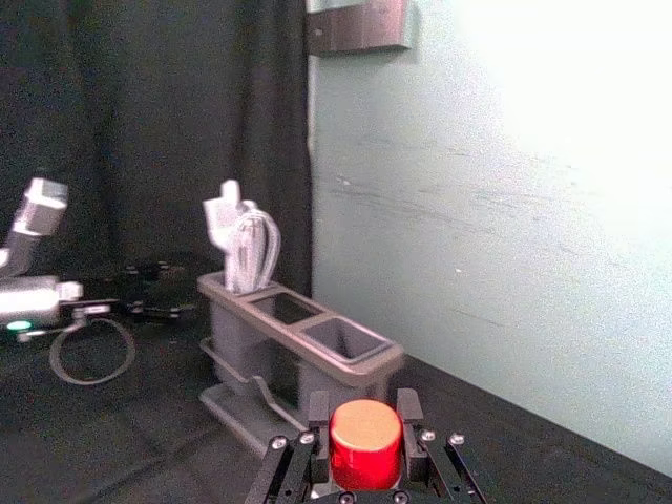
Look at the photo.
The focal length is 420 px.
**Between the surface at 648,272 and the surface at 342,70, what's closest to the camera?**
the surface at 648,272

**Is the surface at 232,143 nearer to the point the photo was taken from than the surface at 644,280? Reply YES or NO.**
NO

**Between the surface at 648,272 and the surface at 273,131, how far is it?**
80.4 centimeters

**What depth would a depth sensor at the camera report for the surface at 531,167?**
72.2 centimeters

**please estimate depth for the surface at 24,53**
69.5 centimeters

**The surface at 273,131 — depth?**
100.3 centimeters

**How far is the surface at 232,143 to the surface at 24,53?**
40.7 centimeters

